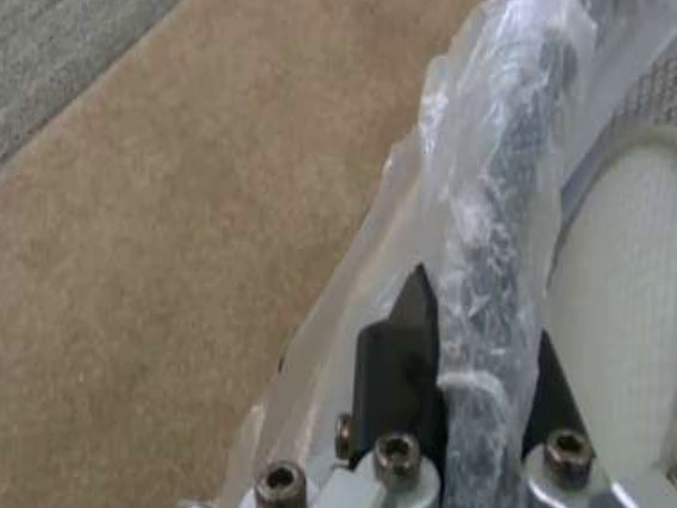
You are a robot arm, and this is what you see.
Looking at this photo, what's the depth of the point at x=104, y=283, in centimeters? 47.8 cm.
Can you tell me whether the point at x=124, y=252 or the point at x=175, y=101 is closer to the camera? The point at x=124, y=252.
Is the point at x=51, y=259 less than 90 cm from the camera? Yes.
What's the distance to the point at x=601, y=219 from the camera position, in centimeters? 16.0 cm.
